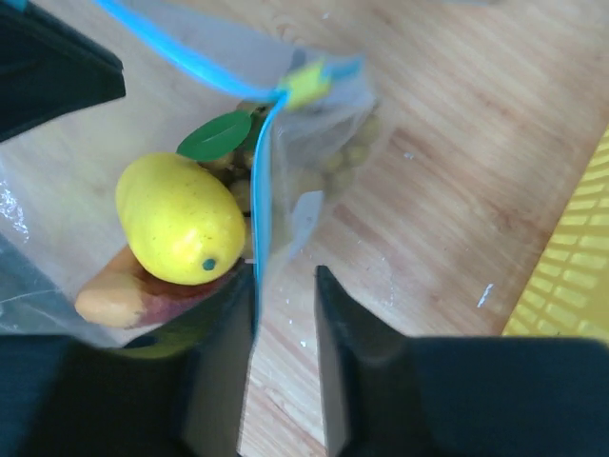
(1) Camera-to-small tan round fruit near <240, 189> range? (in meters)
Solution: 0.207
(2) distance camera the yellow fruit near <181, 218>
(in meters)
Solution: 0.182
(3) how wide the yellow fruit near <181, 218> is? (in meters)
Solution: 0.060
